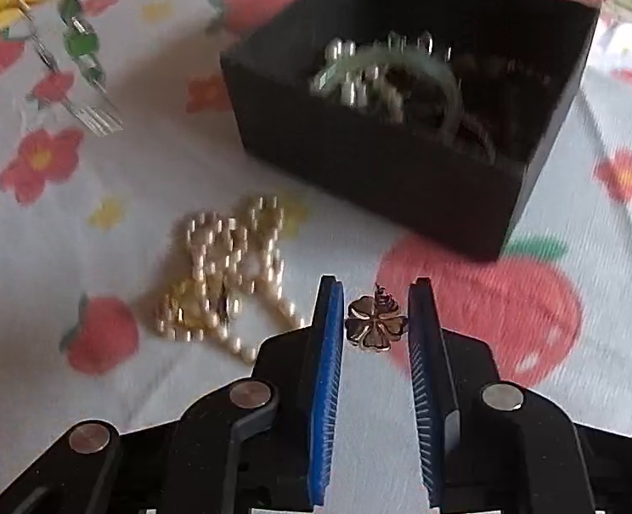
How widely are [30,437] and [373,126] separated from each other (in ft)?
0.574

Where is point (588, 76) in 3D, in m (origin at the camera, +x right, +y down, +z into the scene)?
(0.151, -0.097, 0.251)

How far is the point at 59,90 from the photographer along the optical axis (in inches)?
11.35

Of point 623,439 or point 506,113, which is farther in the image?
point 506,113

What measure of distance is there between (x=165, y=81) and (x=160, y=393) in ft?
0.593

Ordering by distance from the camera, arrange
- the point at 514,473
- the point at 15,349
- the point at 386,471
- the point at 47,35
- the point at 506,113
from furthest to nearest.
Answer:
the point at 47,35, the point at 506,113, the point at 15,349, the point at 386,471, the point at 514,473

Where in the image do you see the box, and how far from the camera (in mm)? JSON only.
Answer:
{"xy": [409, 180], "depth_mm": 183}

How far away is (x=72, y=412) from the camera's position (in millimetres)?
178

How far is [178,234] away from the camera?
0.219 meters

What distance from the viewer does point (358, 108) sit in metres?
0.170

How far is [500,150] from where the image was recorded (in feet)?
0.695

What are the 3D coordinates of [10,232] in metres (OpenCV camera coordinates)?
(-0.152, -0.006, 0.228)

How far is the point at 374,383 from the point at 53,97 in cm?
25.3

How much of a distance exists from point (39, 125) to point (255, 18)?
152 millimetres

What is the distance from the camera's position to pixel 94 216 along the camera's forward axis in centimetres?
22.9

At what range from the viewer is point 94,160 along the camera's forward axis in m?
0.249

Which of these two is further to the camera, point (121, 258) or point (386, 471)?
point (121, 258)

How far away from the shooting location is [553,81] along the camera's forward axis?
0.779ft
